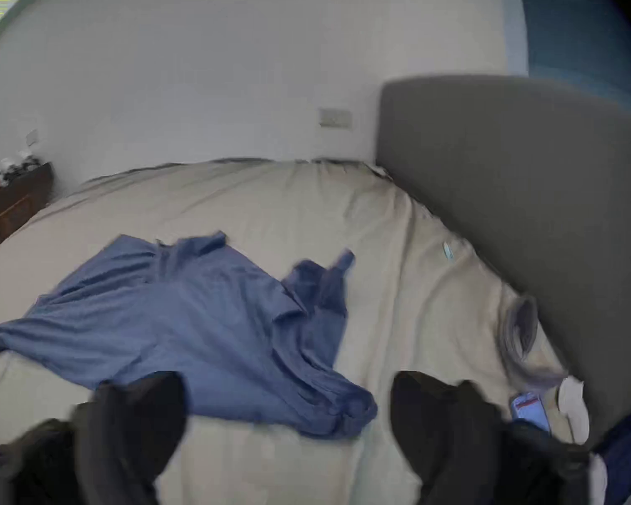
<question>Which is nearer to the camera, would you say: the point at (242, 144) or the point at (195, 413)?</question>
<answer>point at (195, 413)</answer>
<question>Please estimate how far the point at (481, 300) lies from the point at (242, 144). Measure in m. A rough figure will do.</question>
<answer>1.29</answer>
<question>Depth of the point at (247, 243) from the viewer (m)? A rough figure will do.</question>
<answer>0.52</answer>
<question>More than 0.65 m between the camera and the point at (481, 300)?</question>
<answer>No.</answer>
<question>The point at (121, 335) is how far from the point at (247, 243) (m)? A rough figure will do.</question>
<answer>0.33</answer>
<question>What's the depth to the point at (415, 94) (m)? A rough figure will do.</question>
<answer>0.80</answer>
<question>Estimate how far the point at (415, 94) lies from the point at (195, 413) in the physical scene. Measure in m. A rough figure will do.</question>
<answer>1.18</answer>
